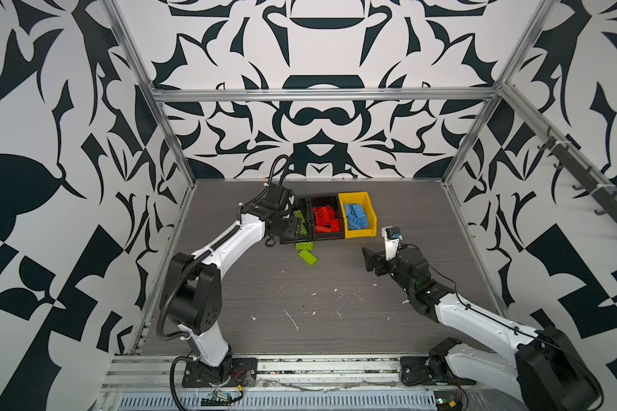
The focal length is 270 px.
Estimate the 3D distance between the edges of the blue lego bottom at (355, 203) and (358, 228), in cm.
11.5
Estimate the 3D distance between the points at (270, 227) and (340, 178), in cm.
70.9
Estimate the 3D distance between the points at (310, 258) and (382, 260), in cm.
29.3
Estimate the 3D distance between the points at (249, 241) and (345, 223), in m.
0.488
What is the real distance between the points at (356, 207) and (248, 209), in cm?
55.5
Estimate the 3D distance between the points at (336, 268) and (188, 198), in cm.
74.9
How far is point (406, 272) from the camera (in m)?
0.664
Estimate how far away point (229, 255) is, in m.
0.526
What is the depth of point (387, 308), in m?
0.871
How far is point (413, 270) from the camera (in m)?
0.648
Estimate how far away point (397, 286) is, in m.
0.727
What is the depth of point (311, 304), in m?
0.883
